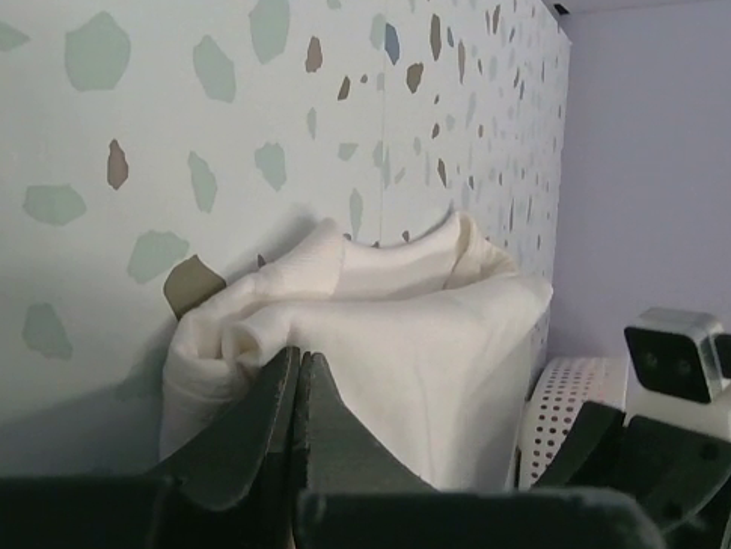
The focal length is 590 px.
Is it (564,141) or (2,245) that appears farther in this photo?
(564,141)

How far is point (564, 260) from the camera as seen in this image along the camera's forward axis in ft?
2.390

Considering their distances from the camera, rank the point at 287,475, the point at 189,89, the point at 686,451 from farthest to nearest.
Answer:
1. the point at 686,451
2. the point at 189,89
3. the point at 287,475

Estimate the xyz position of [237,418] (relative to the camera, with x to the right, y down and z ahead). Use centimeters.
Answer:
(-2.1, 2.4, 9.6)

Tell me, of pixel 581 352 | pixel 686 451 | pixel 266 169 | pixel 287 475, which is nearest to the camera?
pixel 287 475

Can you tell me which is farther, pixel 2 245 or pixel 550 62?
pixel 550 62

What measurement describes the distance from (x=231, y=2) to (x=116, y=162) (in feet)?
0.162

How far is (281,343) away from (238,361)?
0.049ft

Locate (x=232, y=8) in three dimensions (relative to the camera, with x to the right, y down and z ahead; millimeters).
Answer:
(-30, -60, 130)

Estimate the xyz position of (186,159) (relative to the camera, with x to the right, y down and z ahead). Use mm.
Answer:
(-38, -24, 121)

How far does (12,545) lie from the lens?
3.0cm

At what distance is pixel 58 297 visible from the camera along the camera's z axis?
9.6cm

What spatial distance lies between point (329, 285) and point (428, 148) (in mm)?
119

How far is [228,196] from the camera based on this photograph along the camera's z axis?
0.445 feet

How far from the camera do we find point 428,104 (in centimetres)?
25.4

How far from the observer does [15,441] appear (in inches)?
3.63

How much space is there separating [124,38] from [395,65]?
0.130 metres

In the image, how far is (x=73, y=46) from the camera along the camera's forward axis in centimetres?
9.4

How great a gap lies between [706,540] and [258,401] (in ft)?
0.798

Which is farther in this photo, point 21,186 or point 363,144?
point 363,144

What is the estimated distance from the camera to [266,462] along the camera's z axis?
79 millimetres

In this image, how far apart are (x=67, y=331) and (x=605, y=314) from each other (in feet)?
2.332

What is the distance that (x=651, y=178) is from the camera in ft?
2.215
